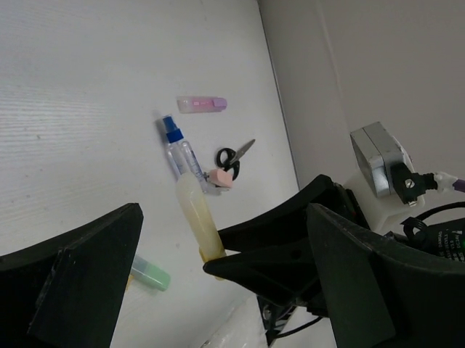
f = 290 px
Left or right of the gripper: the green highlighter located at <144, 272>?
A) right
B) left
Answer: B
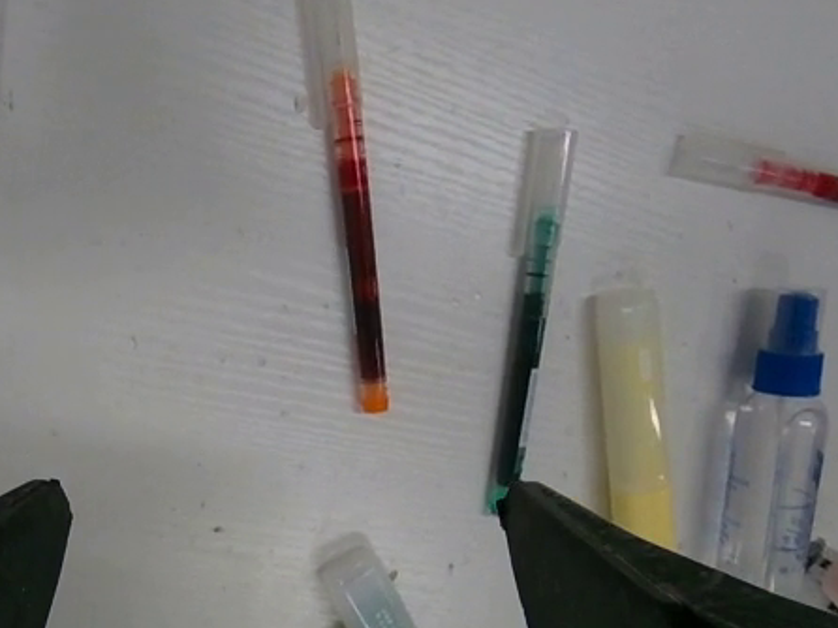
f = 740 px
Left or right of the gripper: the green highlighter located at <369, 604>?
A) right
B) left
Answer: A
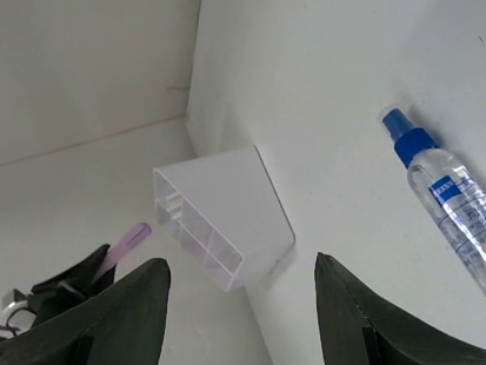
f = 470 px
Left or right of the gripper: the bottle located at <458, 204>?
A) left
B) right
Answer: B
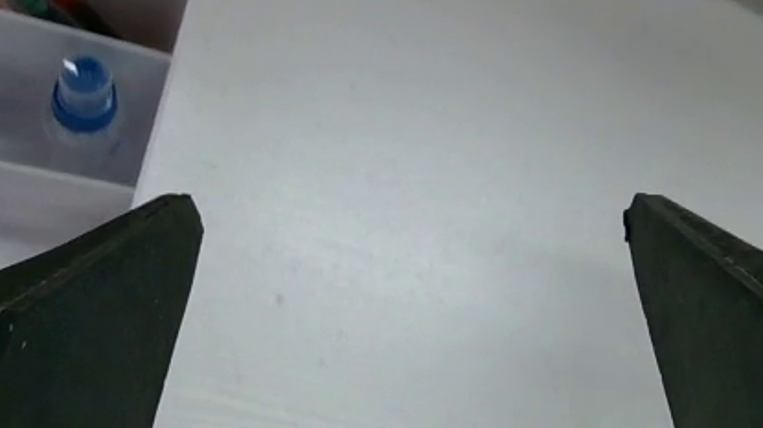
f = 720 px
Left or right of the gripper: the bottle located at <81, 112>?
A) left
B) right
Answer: A
